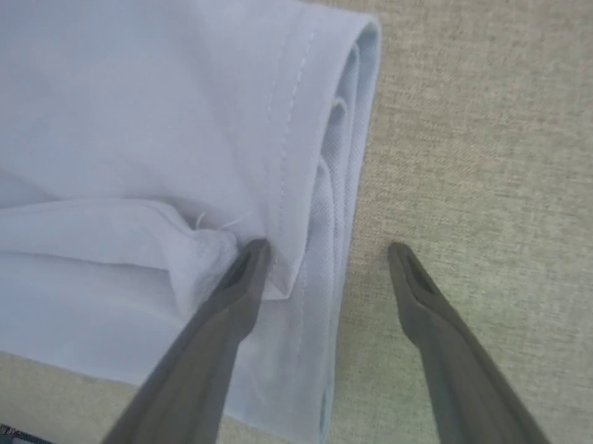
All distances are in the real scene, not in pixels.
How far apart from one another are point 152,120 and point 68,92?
0.124 feet

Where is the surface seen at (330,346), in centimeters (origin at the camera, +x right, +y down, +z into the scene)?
(1.2, 4.2, 10.2)

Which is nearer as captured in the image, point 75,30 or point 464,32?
point 464,32

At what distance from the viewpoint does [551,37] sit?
8.1 centimetres

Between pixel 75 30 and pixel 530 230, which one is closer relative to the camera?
pixel 530 230

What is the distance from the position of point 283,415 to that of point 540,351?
8.9 cm

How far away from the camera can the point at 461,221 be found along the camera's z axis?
9.1cm

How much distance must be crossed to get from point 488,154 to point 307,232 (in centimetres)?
6.0

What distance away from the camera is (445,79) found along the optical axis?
8.8 cm

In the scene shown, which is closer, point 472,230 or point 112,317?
point 472,230

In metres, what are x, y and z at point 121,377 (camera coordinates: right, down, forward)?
(-0.069, 0.062, 0.124)

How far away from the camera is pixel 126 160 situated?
0.111m

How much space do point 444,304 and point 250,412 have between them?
0.082m

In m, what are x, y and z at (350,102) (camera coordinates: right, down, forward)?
(0.016, -0.034, 0.086)

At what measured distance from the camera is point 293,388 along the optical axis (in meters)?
0.106

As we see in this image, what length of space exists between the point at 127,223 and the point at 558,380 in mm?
151

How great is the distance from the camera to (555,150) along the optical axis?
8.4 cm

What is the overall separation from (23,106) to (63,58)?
27 mm

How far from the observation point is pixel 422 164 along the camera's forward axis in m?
0.092

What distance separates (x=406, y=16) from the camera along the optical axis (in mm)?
89

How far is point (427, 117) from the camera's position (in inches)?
3.54
